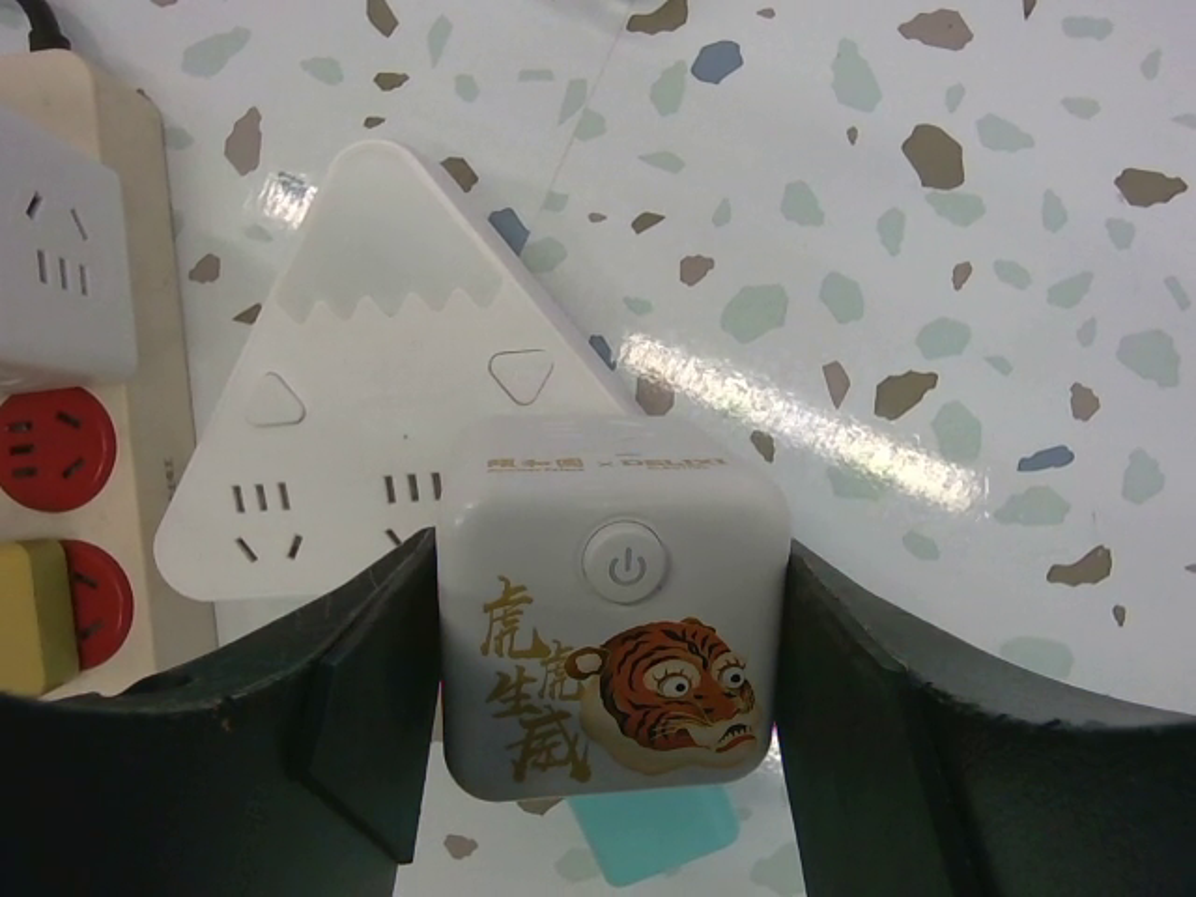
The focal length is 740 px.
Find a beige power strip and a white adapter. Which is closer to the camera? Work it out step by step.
Beige power strip: at (165, 262), depth ≈ 22.5 cm
White adapter: at (56, 262), depth ≈ 17.3 cm
Compare the depths: 17.3 < 22.5
Answer: white adapter
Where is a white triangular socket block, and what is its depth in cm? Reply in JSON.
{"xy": [374, 337], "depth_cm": 18.4}
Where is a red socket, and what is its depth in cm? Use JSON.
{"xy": [53, 449], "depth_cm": 20.2}
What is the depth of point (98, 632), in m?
0.201
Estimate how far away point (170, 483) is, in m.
0.217
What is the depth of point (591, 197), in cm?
22.3
